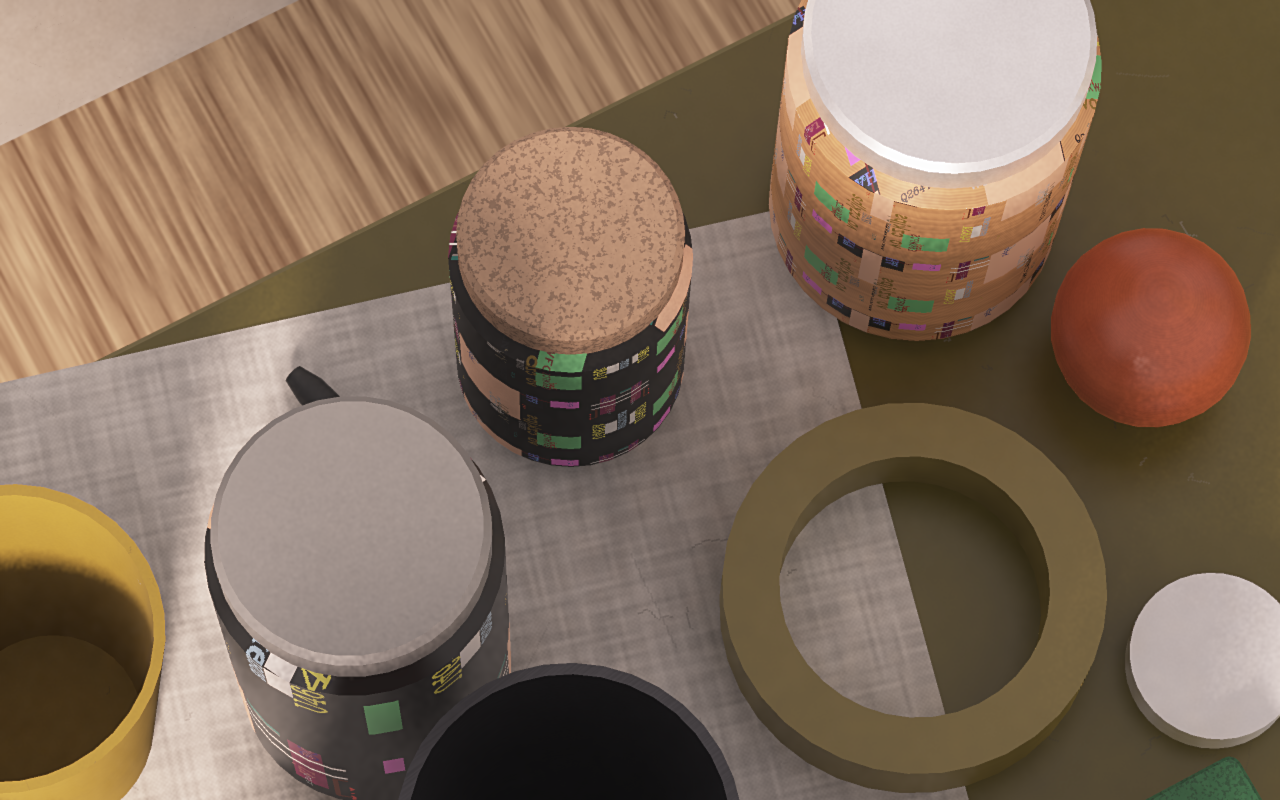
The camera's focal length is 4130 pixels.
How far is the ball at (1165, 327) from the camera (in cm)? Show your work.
True size ≈ 5.6 cm
Opposite edges: (1051, 327), (1250, 327)
Apparent size = 1250 - 1051 = 199 px
Distance = focal length · true size / apparent size = 4130 · 5.6 / 199 = 116.2 cm
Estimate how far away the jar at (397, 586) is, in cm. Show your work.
True size ≈ 7.4 cm
Opposite edges: (224, 640), (505, 554)
Apparent size = √((505 - 224)² + (640 - 554)²) = 294 px
Distance = focal length · true size / apparent size = 4130 · 7.4 / 294 = 104.0 cm
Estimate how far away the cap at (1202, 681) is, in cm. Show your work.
True size ≈ 5.0 cm
Opposite edges: (1202, 574), (1202, 747)
Apparent size = 747 - 574 = 173 px
Distance = focal length · true size / apparent size = 4130 · 5.0 / 173 = 119.4 cm
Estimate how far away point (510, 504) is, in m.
1.19
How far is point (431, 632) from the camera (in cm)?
102.3
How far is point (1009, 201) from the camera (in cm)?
110.2
